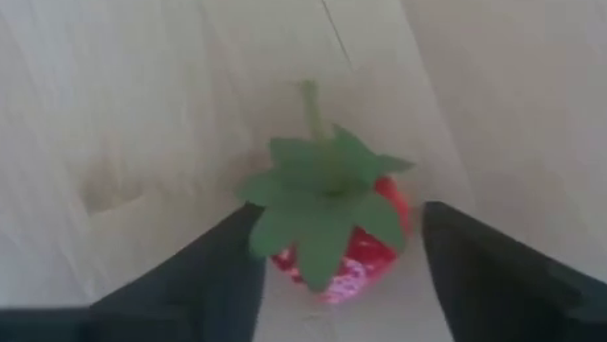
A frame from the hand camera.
Tell me the distance between the camera and the spot at pixel x=593, y=75. No need to be exact.
=> 4 inches
Between the spot at pixel x=44, y=320 and the table at x=50, y=75, which is at greater depth?
=> the table at x=50, y=75
How far from the camera would you say the spot at pixel x=349, y=73 is? No need to be exact.
=> 4 inches
If you measured straight from the table at x=50, y=75 to the spot at pixel x=591, y=206 with a ruler, what would you get? No need to be exact.
=> 5 inches
What is the distance between the camera and the spot at pixel x=349, y=239? No need to be exact.
=> 4 inches
What's the distance to the spot at pixel x=368, y=320 from the camera position? No need to be exact.
=> 4 inches
